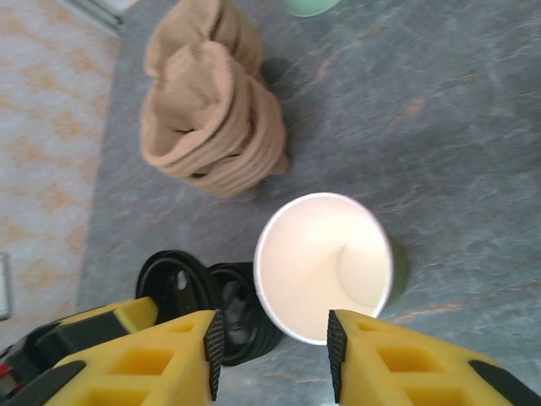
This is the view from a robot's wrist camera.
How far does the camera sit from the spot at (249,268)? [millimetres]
302 mm
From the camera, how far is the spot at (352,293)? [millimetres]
283 mm
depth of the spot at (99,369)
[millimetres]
60 mm
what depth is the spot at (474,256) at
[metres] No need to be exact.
0.24 m
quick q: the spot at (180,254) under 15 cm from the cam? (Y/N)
N
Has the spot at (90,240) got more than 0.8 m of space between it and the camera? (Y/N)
N
